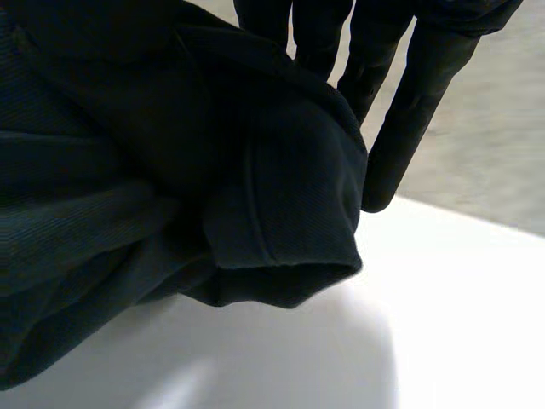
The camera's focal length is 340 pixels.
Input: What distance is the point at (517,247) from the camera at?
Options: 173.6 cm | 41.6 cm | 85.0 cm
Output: 41.6 cm
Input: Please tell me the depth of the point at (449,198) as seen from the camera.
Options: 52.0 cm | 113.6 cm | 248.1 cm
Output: 52.0 cm
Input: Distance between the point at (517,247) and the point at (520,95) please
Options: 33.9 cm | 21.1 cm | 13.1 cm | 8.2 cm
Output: 21.1 cm
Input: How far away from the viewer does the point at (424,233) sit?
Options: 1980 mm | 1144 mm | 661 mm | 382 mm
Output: 382 mm
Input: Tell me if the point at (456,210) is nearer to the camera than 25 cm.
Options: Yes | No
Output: No
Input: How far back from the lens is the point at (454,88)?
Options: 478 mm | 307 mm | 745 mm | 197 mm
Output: 478 mm
